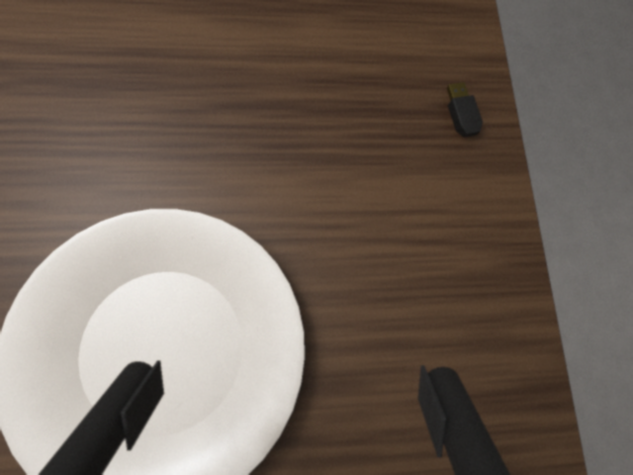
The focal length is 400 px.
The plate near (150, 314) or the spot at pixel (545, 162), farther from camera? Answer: spot at pixel (545, 162)
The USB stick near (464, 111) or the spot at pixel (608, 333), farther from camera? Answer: spot at pixel (608, 333)
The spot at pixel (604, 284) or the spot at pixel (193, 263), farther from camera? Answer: spot at pixel (604, 284)
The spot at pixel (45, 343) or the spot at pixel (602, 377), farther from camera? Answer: spot at pixel (602, 377)
